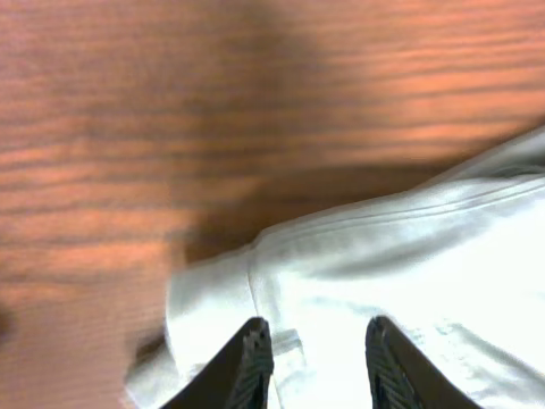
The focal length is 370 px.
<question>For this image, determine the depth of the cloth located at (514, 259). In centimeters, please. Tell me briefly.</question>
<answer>Maybe 19.4 centimeters.</answer>
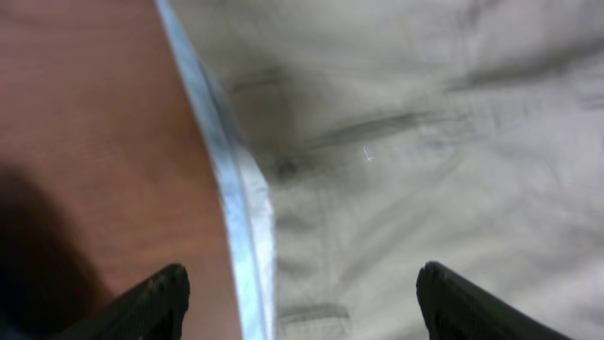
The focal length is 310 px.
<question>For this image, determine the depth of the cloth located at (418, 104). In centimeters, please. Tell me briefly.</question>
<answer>Maybe 25.9 centimeters.</answer>
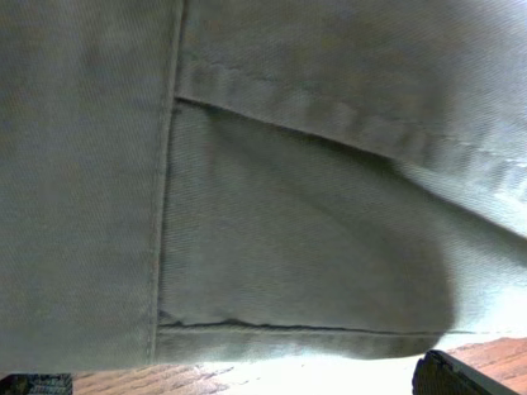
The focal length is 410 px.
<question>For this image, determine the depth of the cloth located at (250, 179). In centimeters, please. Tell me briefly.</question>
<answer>Maybe 8.4 centimeters.</answer>
